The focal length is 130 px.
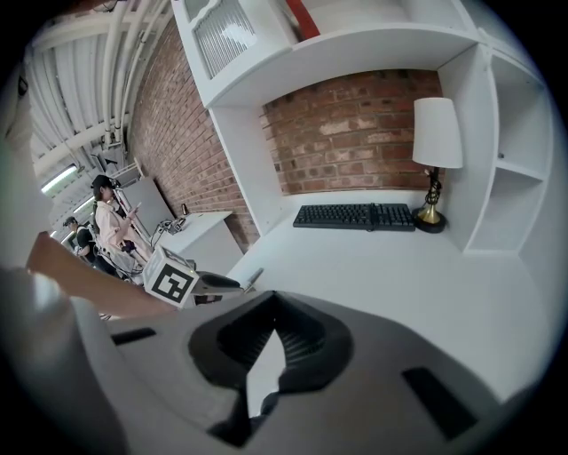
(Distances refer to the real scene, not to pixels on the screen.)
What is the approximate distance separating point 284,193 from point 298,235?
33.2 cm

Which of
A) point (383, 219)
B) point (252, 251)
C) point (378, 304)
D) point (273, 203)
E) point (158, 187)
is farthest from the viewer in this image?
point (158, 187)

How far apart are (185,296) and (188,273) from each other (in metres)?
0.041

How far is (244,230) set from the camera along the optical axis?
3.764 feet

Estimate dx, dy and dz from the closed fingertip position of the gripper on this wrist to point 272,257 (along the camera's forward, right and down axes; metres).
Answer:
(0.331, -0.011, 0.047)

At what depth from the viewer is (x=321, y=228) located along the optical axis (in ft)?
1.581

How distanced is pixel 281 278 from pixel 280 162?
547 millimetres

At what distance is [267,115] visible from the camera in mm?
515

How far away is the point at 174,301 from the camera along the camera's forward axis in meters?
0.165

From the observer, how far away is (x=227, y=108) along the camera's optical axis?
349mm

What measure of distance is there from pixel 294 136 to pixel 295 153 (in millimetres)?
77

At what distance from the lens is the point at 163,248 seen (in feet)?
0.636

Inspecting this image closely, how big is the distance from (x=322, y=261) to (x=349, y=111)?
54.6cm

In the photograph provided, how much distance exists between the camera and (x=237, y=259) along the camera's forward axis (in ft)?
3.653

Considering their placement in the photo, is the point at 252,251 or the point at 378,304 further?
the point at 252,251

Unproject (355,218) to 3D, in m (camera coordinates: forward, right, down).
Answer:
(0.428, 0.268, -0.031)

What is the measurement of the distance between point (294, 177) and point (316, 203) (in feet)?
0.600

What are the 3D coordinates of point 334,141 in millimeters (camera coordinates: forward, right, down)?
(471, 228, -348)

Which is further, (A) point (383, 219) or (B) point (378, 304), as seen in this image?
(A) point (383, 219)

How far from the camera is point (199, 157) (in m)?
0.887

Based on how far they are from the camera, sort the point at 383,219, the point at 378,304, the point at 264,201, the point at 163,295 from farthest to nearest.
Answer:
the point at 264,201
the point at 383,219
the point at 378,304
the point at 163,295

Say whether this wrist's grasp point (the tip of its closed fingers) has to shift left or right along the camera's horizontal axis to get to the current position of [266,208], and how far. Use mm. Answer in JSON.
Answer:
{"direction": "left", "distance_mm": 42}

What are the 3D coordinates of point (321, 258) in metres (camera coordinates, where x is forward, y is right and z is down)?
(0.373, 0.126, 0.090)

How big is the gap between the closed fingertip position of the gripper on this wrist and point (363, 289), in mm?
264

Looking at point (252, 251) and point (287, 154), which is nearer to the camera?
point (252, 251)

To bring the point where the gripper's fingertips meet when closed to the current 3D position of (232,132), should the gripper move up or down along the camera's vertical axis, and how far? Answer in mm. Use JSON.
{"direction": "up", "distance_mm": 369}

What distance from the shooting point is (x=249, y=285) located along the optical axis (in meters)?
0.359
